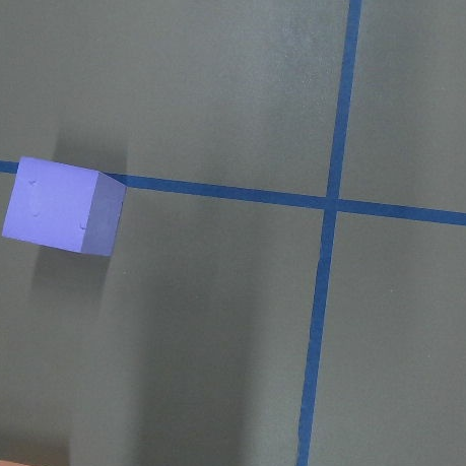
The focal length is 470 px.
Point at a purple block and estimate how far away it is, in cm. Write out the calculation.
Pixel: (64, 206)
Opposite edges: (11, 195), (118, 218)
Apparent size = √((118 − 11)² + (218 − 195)²) = 109 px
Real size ≈ 8.1 cm
Distance = focal length × real size ÷ apparent size = 470 × 8.1 ÷ 109 = 34.9 cm
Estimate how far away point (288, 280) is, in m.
0.374
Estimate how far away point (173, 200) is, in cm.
38.9
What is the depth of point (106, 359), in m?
0.380
